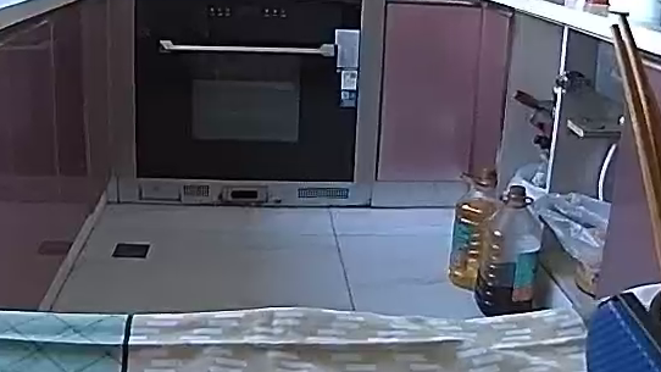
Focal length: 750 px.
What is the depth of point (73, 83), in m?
2.07
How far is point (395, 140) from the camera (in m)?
2.56
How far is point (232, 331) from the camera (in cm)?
39.8
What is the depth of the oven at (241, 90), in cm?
250.7
